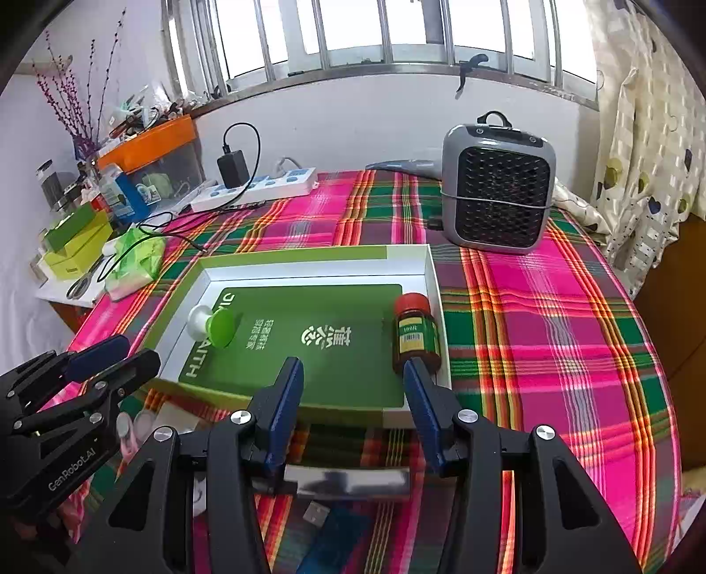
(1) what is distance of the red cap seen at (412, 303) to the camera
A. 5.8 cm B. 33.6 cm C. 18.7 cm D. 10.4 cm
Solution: C. 18.7 cm
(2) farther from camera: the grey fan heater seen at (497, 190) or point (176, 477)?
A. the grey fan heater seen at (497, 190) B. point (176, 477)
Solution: A. the grey fan heater seen at (497, 190)
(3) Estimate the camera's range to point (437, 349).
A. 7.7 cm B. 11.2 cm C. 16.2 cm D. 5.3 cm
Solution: C. 16.2 cm
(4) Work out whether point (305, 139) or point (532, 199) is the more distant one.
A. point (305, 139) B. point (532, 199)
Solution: A. point (305, 139)
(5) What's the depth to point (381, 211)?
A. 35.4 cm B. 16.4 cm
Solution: A. 35.4 cm
